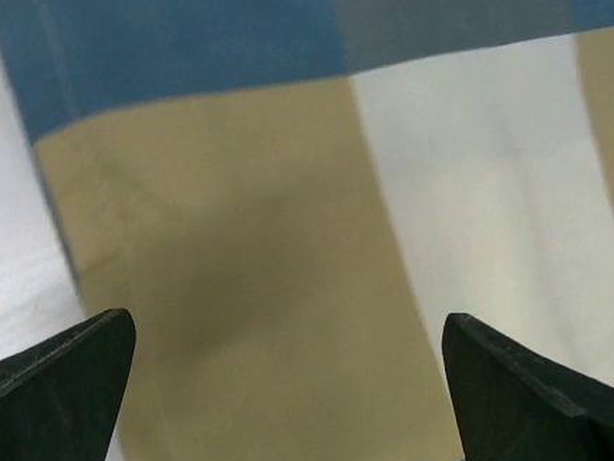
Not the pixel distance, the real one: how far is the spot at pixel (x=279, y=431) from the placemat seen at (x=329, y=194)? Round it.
Close to 4 in.
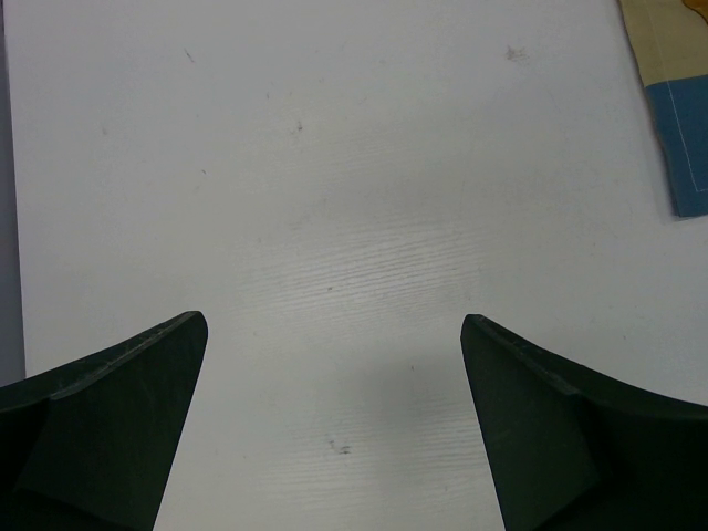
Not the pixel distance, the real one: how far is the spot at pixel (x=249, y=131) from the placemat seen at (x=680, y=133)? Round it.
Close to 14 in.
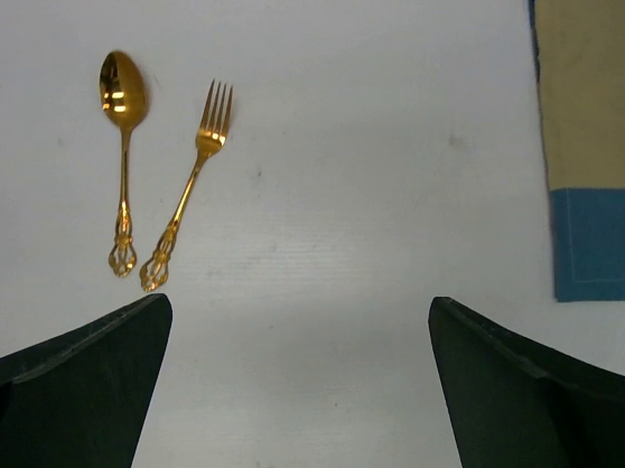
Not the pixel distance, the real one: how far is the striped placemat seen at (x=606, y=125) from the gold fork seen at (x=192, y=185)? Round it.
Close to 16 in.
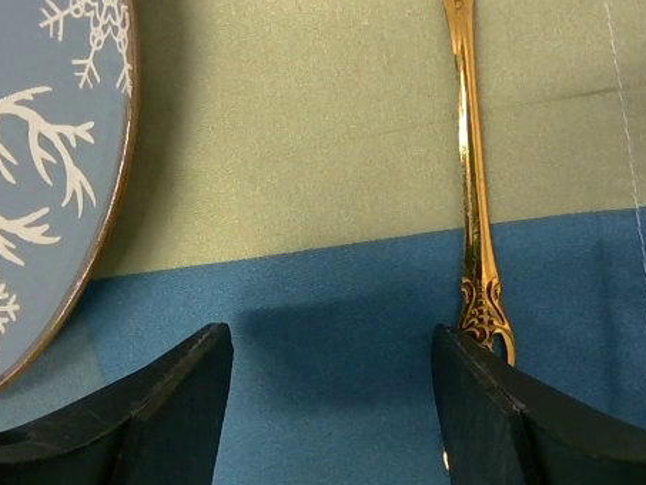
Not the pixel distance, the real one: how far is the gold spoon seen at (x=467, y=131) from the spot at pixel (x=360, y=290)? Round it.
Close to 2 in.
